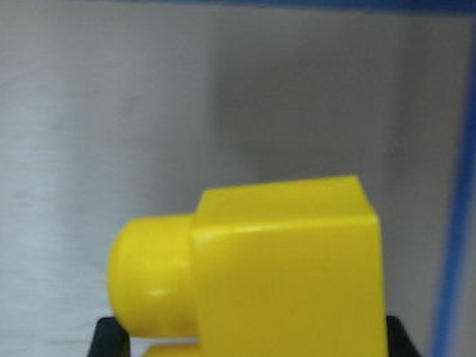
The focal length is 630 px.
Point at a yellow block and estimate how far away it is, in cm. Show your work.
Pixel: (269, 315)
Edge pixels: (113, 312), (384, 307)
Size in the image = √((384 − 113)² + (312 − 307)²) = 271 px
Actual size ≈ 5.8 cm
Distance from the camera = focal length × actual size / size in the image = 630 × 5.8 / 271 = 13.5 cm
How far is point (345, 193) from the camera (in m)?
0.135
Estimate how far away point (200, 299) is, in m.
0.126
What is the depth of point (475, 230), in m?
0.292
